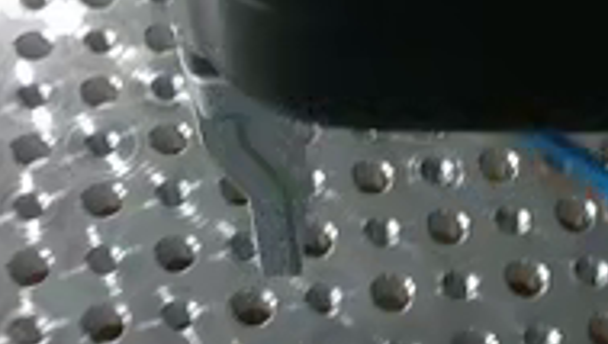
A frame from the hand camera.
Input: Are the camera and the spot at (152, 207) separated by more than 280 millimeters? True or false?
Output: false
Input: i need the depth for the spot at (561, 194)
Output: around 210 millimeters
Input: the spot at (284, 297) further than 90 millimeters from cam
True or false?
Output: true
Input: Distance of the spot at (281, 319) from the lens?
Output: around 196 millimeters
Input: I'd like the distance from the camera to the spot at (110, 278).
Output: around 202 millimeters
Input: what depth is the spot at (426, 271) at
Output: around 201 millimeters
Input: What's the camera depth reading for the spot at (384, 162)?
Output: around 215 millimeters
